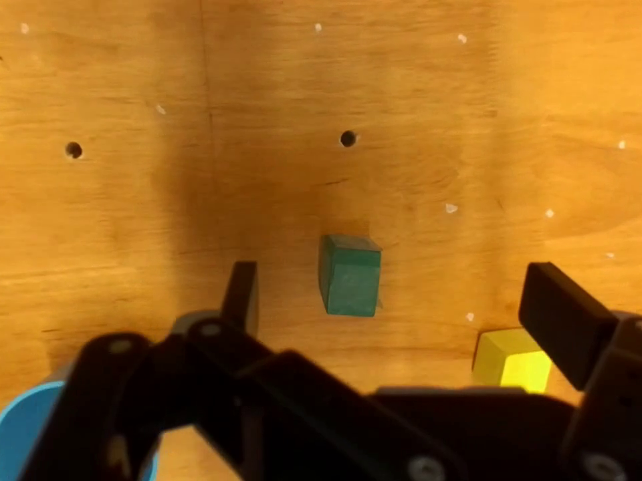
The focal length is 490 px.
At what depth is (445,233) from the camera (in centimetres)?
30.9

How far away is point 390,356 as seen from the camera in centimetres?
32.1

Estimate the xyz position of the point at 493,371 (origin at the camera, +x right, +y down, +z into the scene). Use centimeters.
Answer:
(10.9, 8.3, 31.2)

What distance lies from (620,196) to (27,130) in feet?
1.175

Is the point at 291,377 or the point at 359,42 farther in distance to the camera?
the point at 359,42

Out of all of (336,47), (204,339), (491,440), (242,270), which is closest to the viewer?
(491,440)

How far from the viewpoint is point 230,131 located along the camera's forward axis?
0.938 ft

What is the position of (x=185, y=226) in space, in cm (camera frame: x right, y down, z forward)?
(-8.2, -0.9, 29.3)

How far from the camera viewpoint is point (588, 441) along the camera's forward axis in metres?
0.074

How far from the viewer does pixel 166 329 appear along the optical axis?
0.302 meters

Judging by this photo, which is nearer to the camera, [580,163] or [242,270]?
[242,270]

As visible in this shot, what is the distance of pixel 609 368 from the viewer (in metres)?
0.096

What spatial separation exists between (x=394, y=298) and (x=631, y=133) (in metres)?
0.177

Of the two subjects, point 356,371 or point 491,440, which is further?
point 356,371

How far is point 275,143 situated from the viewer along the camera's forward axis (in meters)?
0.289

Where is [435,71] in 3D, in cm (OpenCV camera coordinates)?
(6.7, -10.0, 29.1)

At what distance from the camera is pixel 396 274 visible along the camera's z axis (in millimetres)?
311

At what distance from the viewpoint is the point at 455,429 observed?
0.086 m

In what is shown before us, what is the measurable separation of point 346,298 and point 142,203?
0.434 ft

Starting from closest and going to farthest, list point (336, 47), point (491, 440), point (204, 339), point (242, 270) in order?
point (491, 440), point (204, 339), point (242, 270), point (336, 47)

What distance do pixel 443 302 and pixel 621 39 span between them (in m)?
0.190

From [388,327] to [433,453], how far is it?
0.817 ft

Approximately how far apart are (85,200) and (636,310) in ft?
1.168
